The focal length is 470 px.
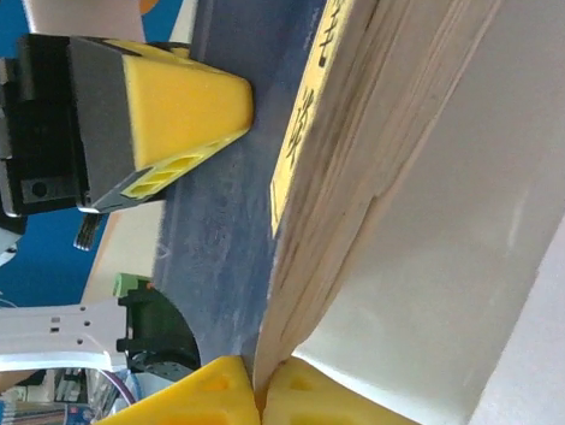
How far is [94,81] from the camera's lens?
15.2 centimetres

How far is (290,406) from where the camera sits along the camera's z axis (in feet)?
0.24

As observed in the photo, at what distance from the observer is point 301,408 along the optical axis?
72 mm

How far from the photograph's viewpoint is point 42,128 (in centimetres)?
16.8

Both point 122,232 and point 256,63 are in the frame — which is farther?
point 122,232

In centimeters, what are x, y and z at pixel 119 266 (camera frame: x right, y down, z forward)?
(-27.9, 9.3, 79.3)

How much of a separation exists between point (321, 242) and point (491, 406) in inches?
10.38

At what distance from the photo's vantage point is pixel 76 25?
0.616 feet

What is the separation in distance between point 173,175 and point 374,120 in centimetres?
8.2

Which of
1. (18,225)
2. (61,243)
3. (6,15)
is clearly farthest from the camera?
(61,243)

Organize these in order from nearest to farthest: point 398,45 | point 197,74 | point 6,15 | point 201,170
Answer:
point 398,45 → point 197,74 → point 201,170 → point 6,15

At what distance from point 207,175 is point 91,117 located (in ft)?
0.14

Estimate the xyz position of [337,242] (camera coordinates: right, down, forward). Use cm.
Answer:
(1.1, 0.6, 9.9)

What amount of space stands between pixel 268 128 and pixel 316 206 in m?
0.05

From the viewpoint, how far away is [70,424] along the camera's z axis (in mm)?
940

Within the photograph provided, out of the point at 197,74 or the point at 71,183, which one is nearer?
the point at 197,74

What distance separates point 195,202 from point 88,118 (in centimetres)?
4.7

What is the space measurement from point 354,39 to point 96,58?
98 millimetres

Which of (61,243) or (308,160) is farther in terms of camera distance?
(61,243)

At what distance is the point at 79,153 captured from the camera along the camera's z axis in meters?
0.18

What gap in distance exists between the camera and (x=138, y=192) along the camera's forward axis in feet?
0.53

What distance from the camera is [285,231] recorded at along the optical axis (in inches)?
3.59

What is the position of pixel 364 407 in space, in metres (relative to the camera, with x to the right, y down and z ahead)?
(0.013, 0.030, 0.073)
